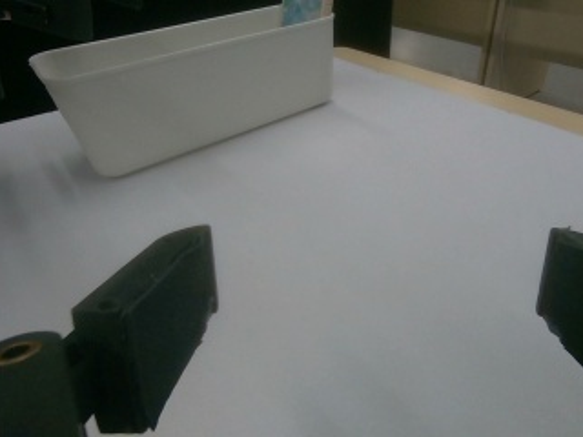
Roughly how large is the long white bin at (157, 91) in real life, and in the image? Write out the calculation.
Real size ≈ 25.8 cm
Opposite edges: (65, 117), (331, 63)
Size in the image = √((331 - 65)² + (117 - 63)²) = 271 px
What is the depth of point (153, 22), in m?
0.59
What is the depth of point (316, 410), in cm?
18.9
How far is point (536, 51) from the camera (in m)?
1.58
